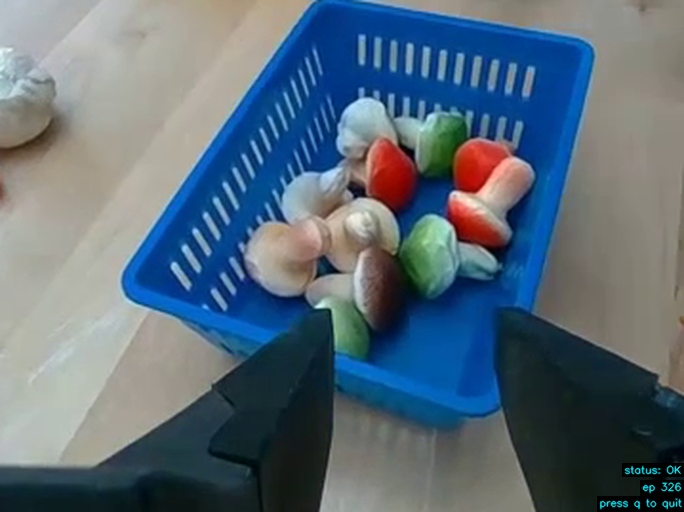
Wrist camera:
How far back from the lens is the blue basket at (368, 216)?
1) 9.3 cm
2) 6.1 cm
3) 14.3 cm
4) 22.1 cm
4)

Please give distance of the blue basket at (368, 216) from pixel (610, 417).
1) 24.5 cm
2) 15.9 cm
2)

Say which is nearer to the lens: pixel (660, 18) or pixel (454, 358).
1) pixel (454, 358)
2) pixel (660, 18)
1)

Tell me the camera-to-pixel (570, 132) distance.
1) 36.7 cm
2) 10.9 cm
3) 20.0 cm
3)

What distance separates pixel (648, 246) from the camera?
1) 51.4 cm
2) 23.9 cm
2)

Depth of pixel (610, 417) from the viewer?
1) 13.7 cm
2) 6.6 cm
2)

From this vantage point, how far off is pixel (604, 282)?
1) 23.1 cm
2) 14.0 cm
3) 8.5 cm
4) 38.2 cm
1)

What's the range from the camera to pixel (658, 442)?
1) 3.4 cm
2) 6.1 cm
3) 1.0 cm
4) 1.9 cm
2)

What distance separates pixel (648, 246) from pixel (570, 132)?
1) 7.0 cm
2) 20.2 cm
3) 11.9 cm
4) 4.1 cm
1)

